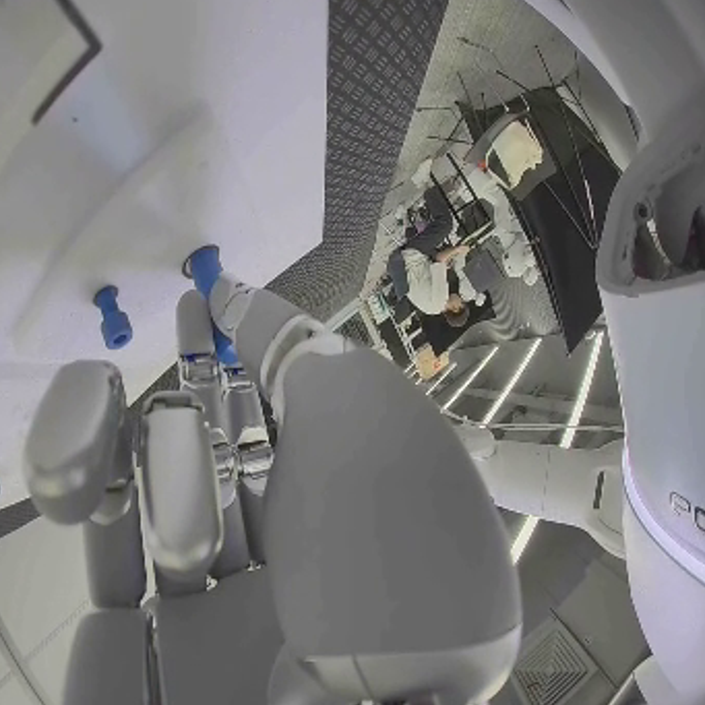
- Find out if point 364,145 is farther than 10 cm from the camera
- yes
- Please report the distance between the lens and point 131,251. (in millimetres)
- 85 mm from the camera.
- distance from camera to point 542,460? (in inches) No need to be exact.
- Approximately 14 in.
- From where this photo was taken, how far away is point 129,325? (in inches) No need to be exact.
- The camera is 4 in from point 129,325.
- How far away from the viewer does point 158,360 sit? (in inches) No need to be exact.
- 7 in.
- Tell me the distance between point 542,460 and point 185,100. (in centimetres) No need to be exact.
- Around 48 cm.
